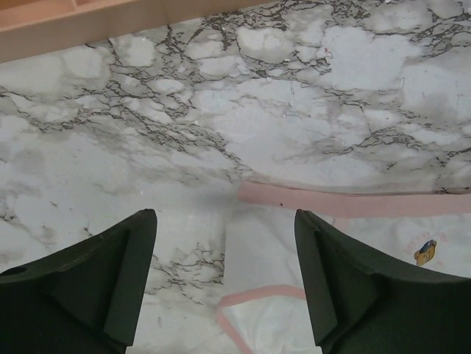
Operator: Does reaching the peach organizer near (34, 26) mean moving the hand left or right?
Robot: Left.
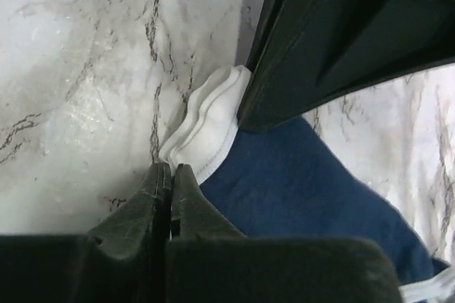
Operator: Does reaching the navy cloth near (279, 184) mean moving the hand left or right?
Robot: Right.
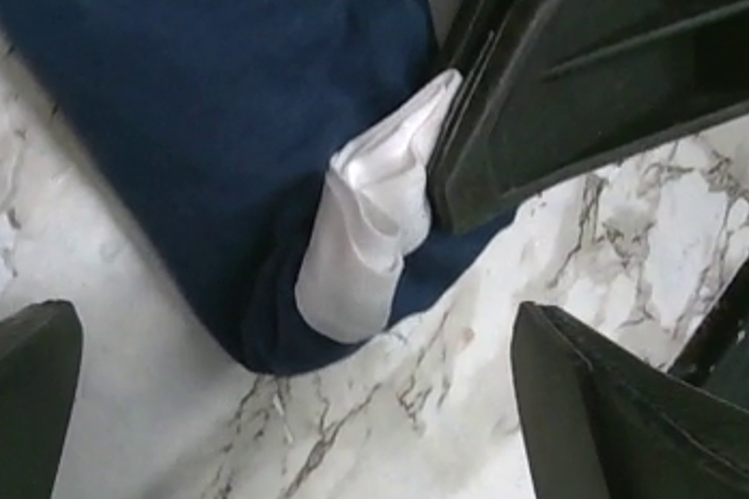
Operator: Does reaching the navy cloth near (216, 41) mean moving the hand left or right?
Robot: Left.
